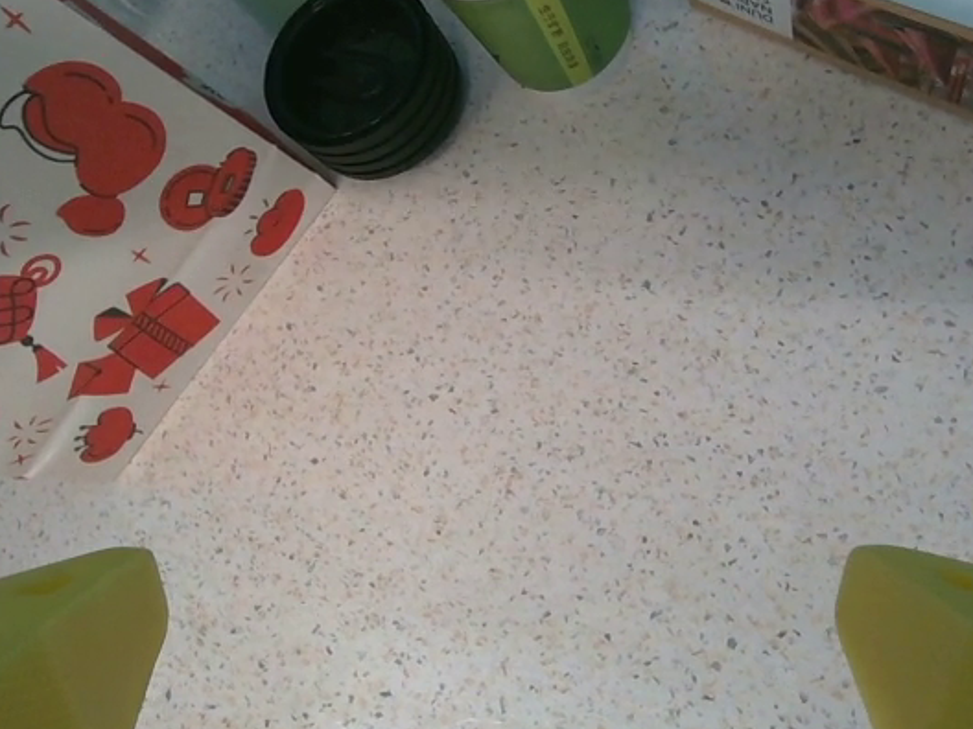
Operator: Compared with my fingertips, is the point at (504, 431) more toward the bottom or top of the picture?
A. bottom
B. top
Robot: B
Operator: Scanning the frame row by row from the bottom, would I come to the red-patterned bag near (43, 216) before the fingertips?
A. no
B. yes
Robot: A
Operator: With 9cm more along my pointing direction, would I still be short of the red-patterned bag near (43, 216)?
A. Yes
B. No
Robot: A
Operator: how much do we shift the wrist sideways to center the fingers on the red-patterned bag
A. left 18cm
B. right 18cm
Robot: A
